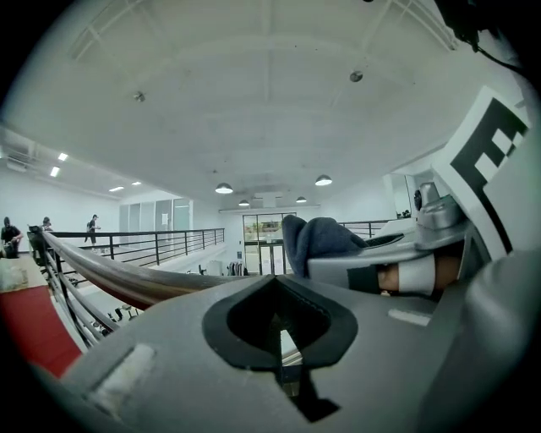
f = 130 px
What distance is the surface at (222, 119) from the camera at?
2.54 metres
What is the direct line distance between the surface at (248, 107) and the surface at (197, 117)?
1.22 metres
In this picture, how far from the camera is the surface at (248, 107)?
2.34 metres
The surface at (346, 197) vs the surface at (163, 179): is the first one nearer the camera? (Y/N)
N
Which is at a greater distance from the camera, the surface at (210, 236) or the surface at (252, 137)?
the surface at (210, 236)
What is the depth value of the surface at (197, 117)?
2.28 metres
